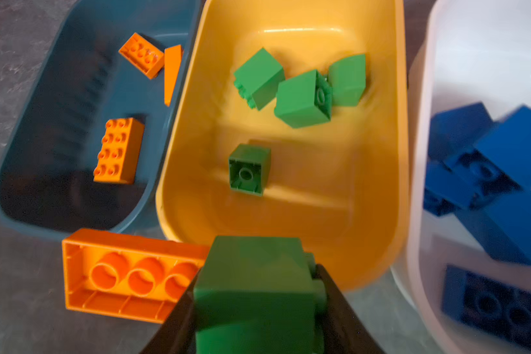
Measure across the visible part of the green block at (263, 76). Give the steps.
Actual size ~ 4.5 cm
Edge pixels: (241, 96), (279, 63)
Size in pixels = sqrt((279 - 241)**2 + (96 - 63)**2) = 50 px
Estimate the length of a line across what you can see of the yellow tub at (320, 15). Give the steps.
Actual size ~ 16.5 cm
Edge pixels: (185, 83), (407, 139)
Size in pixels = sqrt((407 - 185)**2 + (139 - 83)**2) = 229 px
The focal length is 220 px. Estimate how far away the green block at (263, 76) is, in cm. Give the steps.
Depth = focal length * actual size / size in pixels = 220 * 4.5 / 50 = 19.8 cm
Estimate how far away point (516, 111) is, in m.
0.128
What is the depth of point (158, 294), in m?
0.092
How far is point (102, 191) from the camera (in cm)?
23.9
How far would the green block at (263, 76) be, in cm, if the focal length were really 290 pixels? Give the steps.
Depth = focal length * actual size / size in pixels = 290 * 4.5 / 50 = 26.1 cm
